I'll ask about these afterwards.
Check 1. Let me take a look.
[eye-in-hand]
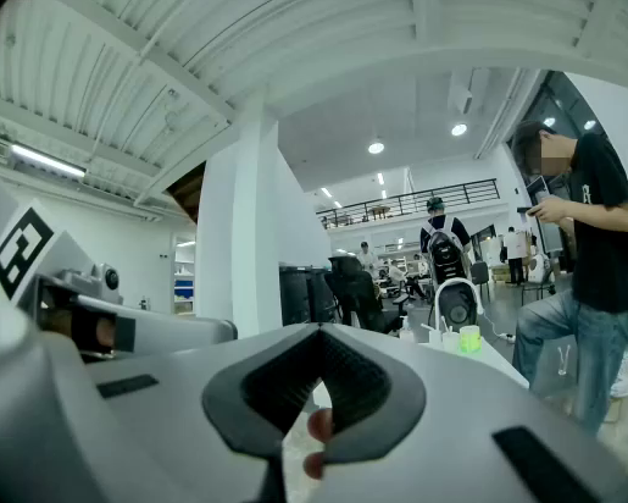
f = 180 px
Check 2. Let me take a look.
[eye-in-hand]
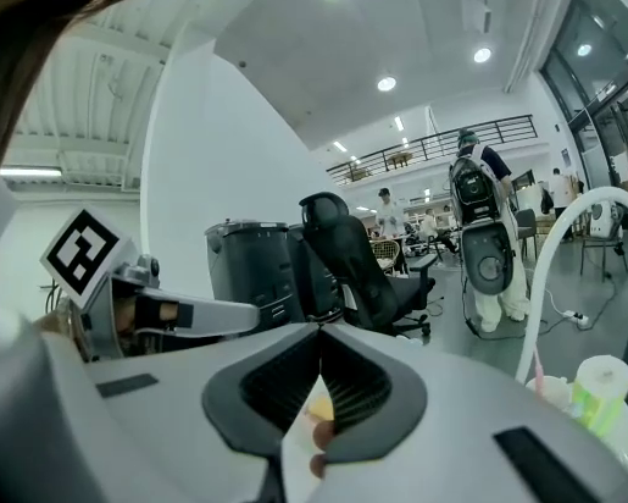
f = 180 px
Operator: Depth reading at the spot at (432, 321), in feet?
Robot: 4.6 feet
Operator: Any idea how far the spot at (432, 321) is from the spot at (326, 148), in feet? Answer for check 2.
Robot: 21.8 feet
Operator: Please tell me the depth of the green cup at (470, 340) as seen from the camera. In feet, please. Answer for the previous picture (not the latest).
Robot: 2.1 feet
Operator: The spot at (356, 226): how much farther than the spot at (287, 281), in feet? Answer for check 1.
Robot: 15.6 feet
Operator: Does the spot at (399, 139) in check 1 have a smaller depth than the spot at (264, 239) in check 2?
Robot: no
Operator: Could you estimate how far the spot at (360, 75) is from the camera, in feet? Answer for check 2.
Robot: 12.0 feet
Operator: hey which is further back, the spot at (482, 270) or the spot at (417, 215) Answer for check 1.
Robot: the spot at (417, 215)
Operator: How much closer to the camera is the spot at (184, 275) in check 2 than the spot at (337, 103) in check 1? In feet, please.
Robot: 11.5 feet
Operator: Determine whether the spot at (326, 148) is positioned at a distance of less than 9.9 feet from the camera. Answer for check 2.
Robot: no
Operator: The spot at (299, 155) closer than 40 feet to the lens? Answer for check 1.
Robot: yes
